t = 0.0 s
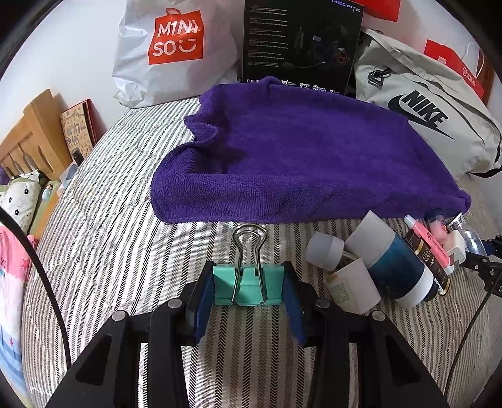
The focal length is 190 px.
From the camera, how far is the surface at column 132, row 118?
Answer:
10.1 inches.
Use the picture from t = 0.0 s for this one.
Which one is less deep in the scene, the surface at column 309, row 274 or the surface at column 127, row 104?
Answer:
The surface at column 309, row 274.
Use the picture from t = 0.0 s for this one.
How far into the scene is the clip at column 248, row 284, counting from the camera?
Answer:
4.2 inches.
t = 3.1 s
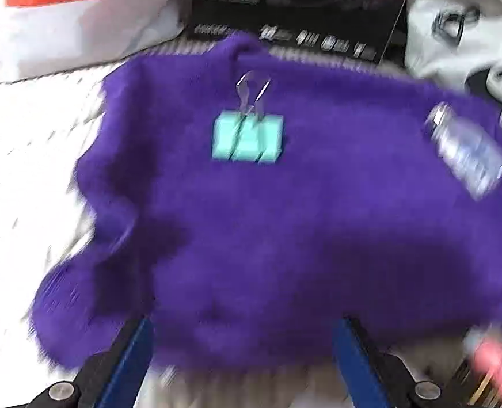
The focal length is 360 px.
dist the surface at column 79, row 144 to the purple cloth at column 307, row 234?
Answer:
6.6 inches.
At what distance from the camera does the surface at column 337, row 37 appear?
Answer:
13.0 inches.
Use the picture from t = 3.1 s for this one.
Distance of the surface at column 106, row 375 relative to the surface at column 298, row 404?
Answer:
4.2 inches.
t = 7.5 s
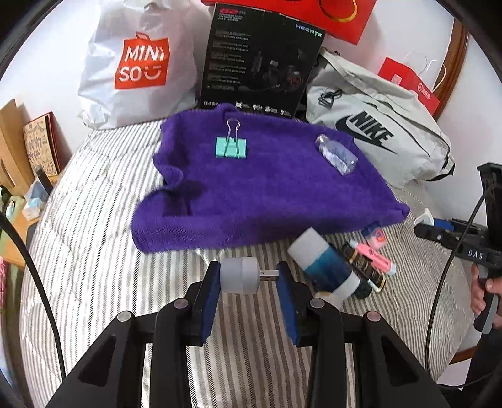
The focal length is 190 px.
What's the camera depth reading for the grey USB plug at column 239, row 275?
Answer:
4.1 inches.
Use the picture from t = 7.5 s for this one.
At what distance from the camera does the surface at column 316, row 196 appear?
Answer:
9.8 inches.
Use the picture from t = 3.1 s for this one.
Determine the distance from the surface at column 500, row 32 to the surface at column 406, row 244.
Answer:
10.3 inches.
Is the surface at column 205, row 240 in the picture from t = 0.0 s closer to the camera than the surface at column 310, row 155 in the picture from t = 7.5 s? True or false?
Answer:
True.
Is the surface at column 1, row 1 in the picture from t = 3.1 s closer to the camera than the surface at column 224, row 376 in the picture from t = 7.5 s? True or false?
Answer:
False.
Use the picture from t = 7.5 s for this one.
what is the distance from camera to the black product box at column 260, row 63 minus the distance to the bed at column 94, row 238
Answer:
4.5 inches.
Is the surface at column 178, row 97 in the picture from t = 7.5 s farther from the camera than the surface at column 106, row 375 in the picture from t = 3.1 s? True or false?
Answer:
True.
